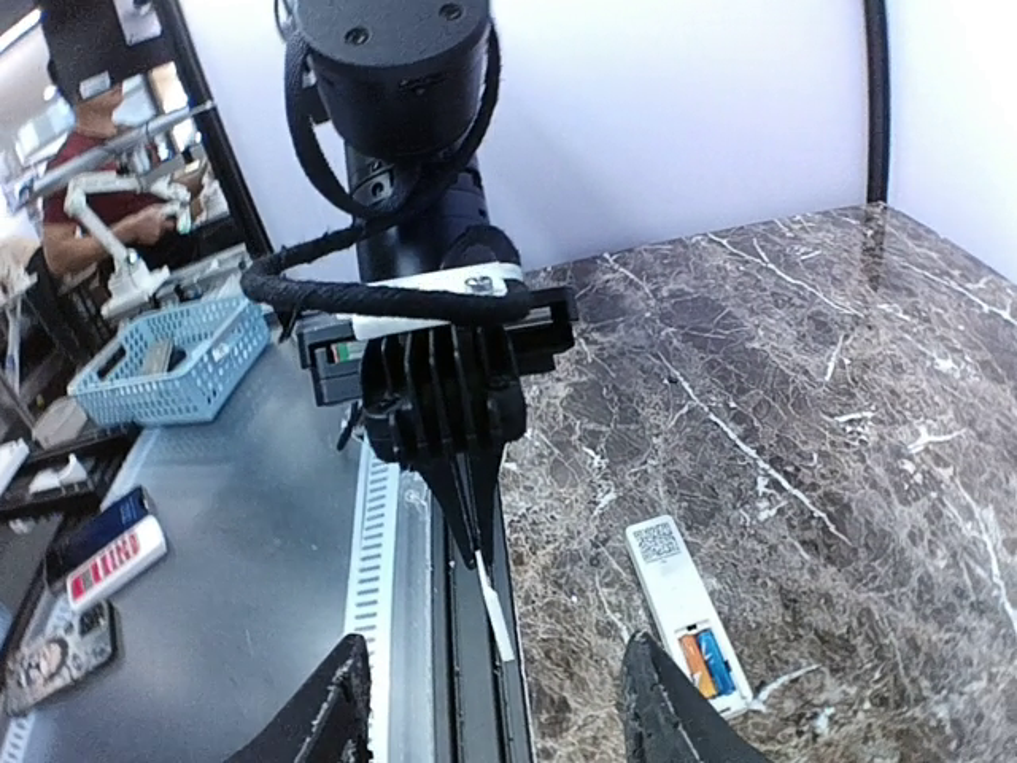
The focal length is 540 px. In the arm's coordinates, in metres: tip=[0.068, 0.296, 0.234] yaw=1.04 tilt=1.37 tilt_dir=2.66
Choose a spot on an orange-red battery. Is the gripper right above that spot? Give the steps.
Orange-red battery: pixel (690, 644)
Where the gripper would land: below the image
Gap right in the image ≈ 0.072 m
Gap up in the image ≈ 0.089 m
Image right, in the arm's axes = (cos(yaw), sin(yaw)) = (cos(1.04), sin(1.04)) = (0.506, 0.862)
Image up, in the arm's axes = (-sin(yaw), cos(yaw)) = (-0.862, 0.506)
Move = gap right × image right + gap up × image up = 0.072 × (0.506, 0.862) + 0.089 × (-0.862, 0.506) = (-0.040, 0.107) m
Goal = tip + move = (0.068, 0.296) + (-0.040, 0.107) = (0.028, 0.403) m
Distance to move = √((-0.040)² + 0.107²) = 0.114 m
Lined up (within 0.02 m)? 0.114 ≥ 0.02, so no
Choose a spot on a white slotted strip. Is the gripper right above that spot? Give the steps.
White slotted strip: pixel (372, 557)
Where the gripper would land: below the image
Gap right in the image ≈ -0.150 m
Gap up in the image ≈ 0.200 m
Image right, in the arm's axes = (cos(yaw), sin(yaw)) = (cos(1.04), sin(1.04)) = (0.506, 0.862)
Image up, in the arm's axes = (-sin(yaw), cos(yaw)) = (-0.862, 0.506)
Move = gap right × image right + gap up × image up = -0.150 × (0.506, 0.862) + 0.200 × (-0.862, 0.506) = (-0.248, -0.028) m
Goal = tip + move = (0.068, 0.296) + (-0.248, -0.028) = (-0.180, 0.268) m
Distance to move = √((-0.248)² + (-0.028)²) = 0.250 m
Lined up (within 0.02 m)? 0.250 ≥ 0.02, so no
